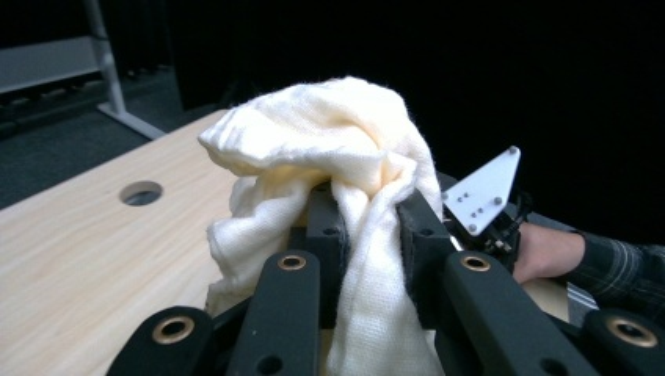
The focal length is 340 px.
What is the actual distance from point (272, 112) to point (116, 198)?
0.392 metres

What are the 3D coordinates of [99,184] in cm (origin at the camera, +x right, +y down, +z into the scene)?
(-29.7, -0.5, 43.0)

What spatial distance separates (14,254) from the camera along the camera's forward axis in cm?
33.7

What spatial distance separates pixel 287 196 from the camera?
103mm

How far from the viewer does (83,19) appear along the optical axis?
1448 mm

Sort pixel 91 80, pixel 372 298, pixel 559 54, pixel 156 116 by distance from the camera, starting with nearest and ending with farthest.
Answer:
pixel 372 298, pixel 559 54, pixel 156 116, pixel 91 80

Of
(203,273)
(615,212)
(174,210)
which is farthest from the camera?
(615,212)

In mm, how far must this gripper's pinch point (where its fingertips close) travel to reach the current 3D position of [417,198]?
23

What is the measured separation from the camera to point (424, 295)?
0.261ft

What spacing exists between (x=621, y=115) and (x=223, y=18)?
1.328 meters

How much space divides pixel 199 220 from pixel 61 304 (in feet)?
0.496

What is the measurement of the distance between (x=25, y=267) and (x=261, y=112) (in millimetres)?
364

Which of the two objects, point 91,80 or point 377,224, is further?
point 91,80

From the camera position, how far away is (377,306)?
0.254ft

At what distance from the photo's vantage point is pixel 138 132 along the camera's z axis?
1607mm

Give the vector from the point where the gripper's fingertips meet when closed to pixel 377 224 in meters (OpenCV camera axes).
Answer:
(0.002, 0.002, -0.025)

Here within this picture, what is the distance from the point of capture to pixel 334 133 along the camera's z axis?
10.5 centimetres

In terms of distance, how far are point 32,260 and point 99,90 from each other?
1.915 m

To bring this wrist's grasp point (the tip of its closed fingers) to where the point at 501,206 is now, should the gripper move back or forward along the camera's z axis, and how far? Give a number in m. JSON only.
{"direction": "forward", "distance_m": 0.184}

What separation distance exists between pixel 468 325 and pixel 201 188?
17.39 inches

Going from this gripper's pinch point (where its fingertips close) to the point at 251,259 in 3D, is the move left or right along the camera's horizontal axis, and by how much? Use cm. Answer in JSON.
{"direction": "left", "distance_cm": 3.4}

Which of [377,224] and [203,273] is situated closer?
[377,224]

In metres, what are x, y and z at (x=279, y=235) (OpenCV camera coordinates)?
(-0.016, 0.014, 0.102)

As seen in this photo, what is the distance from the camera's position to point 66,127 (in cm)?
157.0

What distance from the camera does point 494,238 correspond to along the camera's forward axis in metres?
0.307

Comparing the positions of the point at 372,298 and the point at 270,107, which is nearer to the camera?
the point at 372,298

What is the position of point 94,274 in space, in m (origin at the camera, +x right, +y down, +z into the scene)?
(-0.236, 0.086, 0.334)
